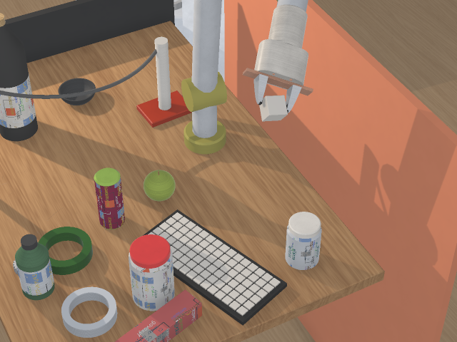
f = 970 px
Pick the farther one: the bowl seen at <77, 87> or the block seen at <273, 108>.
bowl
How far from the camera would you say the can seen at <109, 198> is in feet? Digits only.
6.4
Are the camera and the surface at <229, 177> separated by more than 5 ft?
Yes.
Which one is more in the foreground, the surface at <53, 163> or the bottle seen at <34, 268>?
bottle seen at <34, 268>
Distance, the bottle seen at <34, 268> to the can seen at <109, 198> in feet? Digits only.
0.7
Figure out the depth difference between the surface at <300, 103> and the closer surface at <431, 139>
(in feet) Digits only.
1.6
